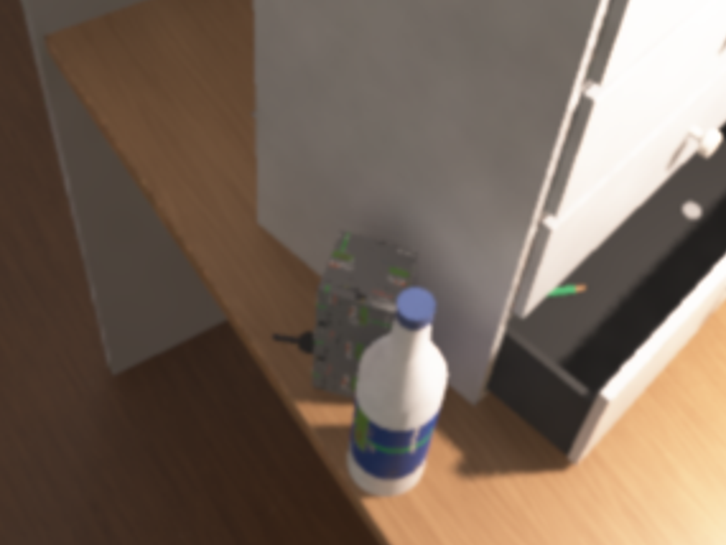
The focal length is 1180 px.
Operator: Distance from camera to the spot at [327, 212]: does it exceed 0.9 m?
Robot: yep
Operator: Which of these two is further from the camera: the spot at [296, 245], the bottle at [398, 401]?
Robot: the spot at [296, 245]
Operator: depth of the spot at [268, 176]
Measure in m.
Robot: 1.235 m
Operator: Is the box at [355, 306] at less than 2 m from the camera?
Robot: yep
Operator: Looking at this photo, what's the depth of the spot at [592, 352] (m)?
Robot: 1.244 m
